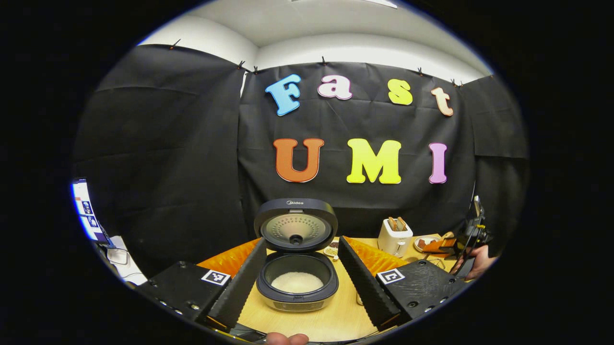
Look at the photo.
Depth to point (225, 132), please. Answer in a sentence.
From the lens, point (225, 132) is about 0.853 metres away.
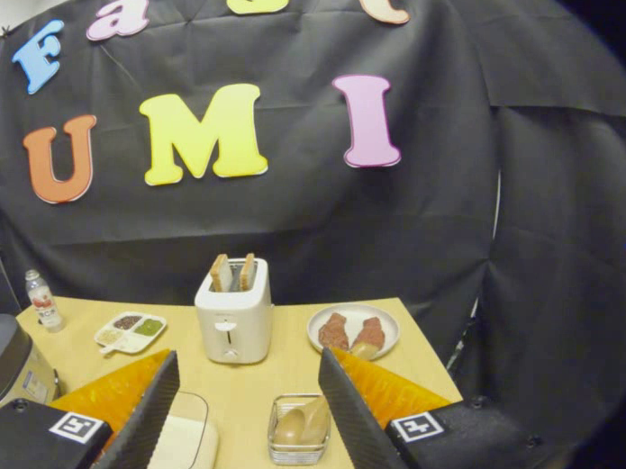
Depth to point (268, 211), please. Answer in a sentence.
From the lens, point (268, 211) is about 0.813 metres away.
